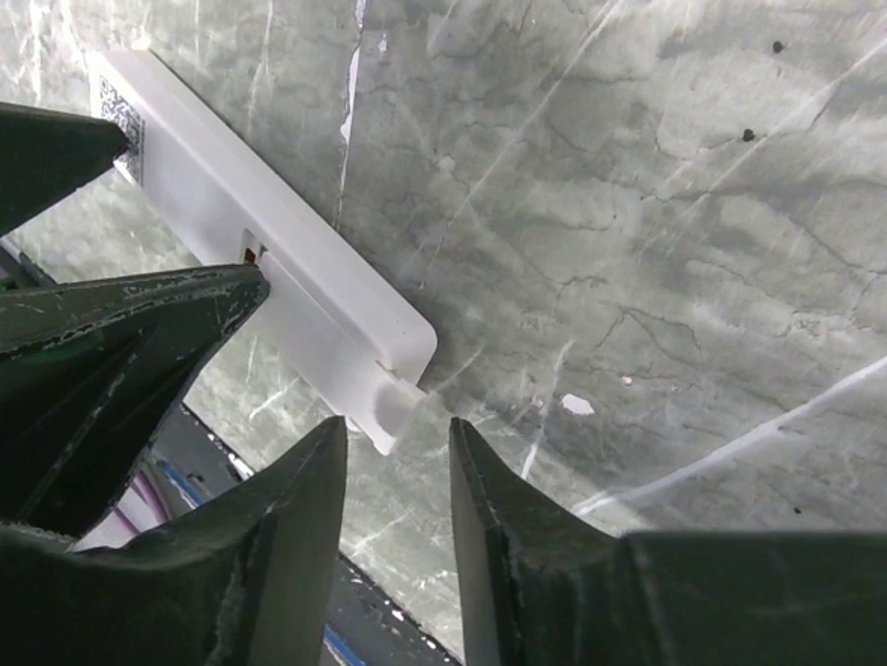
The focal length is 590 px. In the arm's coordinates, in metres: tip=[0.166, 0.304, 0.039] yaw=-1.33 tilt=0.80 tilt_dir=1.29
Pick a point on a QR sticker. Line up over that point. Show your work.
QR sticker: pixel (116, 108)
Going straight down, the gripper lands at: (399, 428)
Gap right in the image ≈ -0.123 m
Gap up in the image ≈ 0.067 m
Image right, in the arm's axes = (cos(yaw), sin(yaw)) = (cos(-1.33), sin(-1.33)) = (0.238, -0.971)
Image up, in the arm's axes = (-sin(yaw), cos(yaw)) = (0.971, 0.238)
Move = gap right * image right + gap up * image up = -0.123 * (0.238, -0.971) + 0.067 * (0.971, 0.238) = (0.036, 0.135) m
Goal = tip + move = (0.166, 0.304) + (0.036, 0.135) = (0.202, 0.439) m
Distance to move = sqrt(0.036^2 + 0.135^2) = 0.140 m
Already lined up (within 0.02 m)? 0.140 >= 0.02, so no
